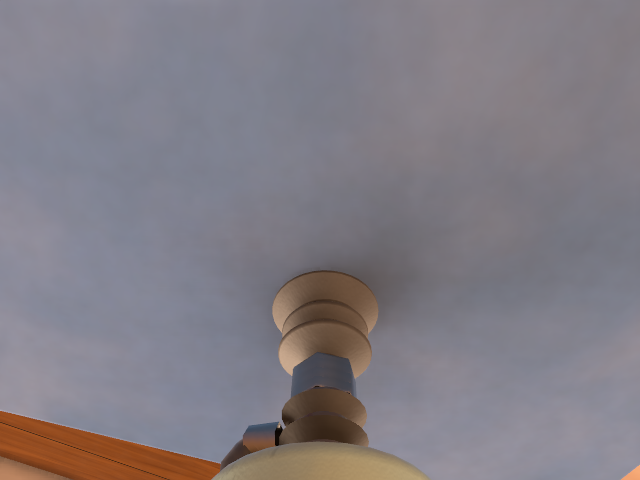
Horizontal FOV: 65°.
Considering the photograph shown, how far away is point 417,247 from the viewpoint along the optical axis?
107 mm

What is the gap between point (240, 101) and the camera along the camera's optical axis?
9.1 centimetres

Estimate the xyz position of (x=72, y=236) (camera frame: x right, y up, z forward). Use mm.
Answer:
(-53, 1, 107)

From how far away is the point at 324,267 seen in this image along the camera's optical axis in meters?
0.111

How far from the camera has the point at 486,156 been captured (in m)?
0.095

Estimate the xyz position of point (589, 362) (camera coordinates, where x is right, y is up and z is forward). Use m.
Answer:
(0.067, -0.031, 0.125)

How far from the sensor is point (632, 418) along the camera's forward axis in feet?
0.447

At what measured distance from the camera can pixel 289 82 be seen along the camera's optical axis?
8.8cm

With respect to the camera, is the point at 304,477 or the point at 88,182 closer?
the point at 304,477

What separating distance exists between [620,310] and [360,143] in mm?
74

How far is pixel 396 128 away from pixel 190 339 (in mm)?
72

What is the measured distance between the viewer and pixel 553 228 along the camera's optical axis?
10.4 centimetres

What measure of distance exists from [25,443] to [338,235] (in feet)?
5.658

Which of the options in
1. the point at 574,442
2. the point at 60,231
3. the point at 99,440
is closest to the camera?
the point at 60,231

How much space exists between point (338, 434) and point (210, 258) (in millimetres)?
47

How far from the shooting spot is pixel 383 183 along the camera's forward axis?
99 mm

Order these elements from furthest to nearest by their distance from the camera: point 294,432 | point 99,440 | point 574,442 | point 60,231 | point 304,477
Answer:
point 99,440, point 574,442, point 60,231, point 294,432, point 304,477

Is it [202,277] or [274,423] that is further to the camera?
[202,277]

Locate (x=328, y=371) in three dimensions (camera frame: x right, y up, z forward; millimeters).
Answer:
(2, -25, 96)

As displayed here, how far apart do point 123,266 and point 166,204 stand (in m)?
0.020

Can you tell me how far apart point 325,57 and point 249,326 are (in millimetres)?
65

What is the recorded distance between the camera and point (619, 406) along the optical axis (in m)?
0.134

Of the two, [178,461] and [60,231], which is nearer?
[60,231]
